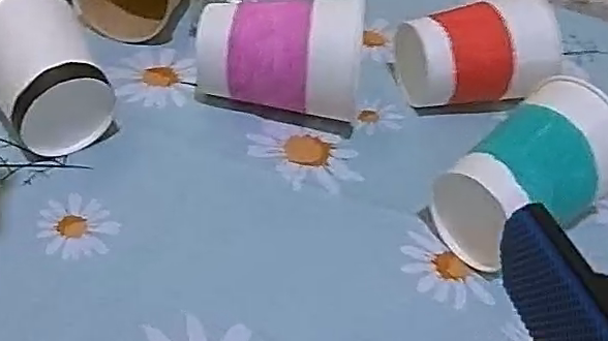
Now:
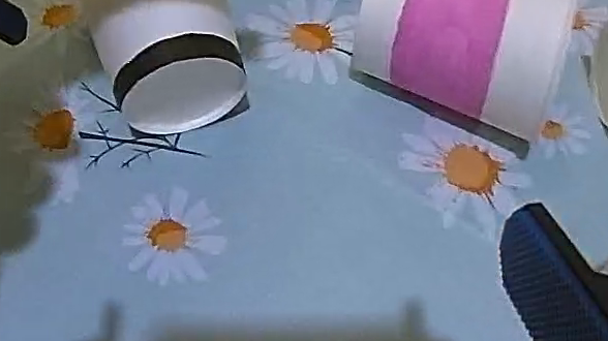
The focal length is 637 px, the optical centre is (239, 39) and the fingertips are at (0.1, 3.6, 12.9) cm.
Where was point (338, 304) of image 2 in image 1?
[223, 256]
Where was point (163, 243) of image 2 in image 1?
[70, 232]
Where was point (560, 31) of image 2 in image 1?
[357, 31]
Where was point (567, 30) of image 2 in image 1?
[365, 35]
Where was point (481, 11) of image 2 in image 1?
[291, 24]
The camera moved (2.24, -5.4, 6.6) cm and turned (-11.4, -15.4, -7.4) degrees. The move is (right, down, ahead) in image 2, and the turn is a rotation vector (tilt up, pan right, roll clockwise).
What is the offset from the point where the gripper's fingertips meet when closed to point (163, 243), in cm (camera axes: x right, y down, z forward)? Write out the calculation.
Same point in image 1: (70, 232)
Lens distortion: large, but it has little effect on this depth
With the camera's turn undone = (70, 232) rotated by (11.4, 15.4, 7.4) degrees = (234, 84)
Shift in y = 84 - 243 = -159 px
Pixels from centre = 84 - 39 = 45 px
Depth = (focal length × move down - pixels from centre × move ahead) / shift = (637 × (-5.4) - 45 × 6.6) / (-159) = (-3439.8 - 297) / (-159) = -3736.8 / (-159) = 23.5 cm
Right of the camera ≈ -2.9 cm
Down from the camera ≈ 7.9 cm
Offset = (right, down, depth) - fingertips = (-2.9, 7.9, 23.5) - (0.1, 3.6, 12.9) = (-3.0, 4.3, 10.6) cm
If I closed now, would that point be between the fingertips? no
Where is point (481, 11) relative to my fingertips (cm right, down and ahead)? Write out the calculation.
Same point in image 1: (291, 24)
Lens distortion: large, but it has little effect on this depth
With the camera's turn undone = (291, 24) rotated by (11.4, 15.4, 7.4) degrees = (486, -91)
Shift in y = -91 - 11 = -102 px
Pixels from centre = -91 - 39 = -130 px
Depth = (focal length × move down - pixels from centre × move ahead) / shift = (637 × (-5.4) - (-130) × 6.6) / (-102) = (-3439.8 - (-858)) / (-102) = -2581.8 / (-102) = 25.3 cm
Right of the camera ≈ 10.1 cm
Down from the camera ≈ -1.2 cm
Offset = (right, down, depth) - fingertips = (10.1, -1.2, 25.3) - (0.1, 3.6, 12.9) = (10.0, -4.8, 12.4) cm
If I closed now, would that point be between the fingertips? no
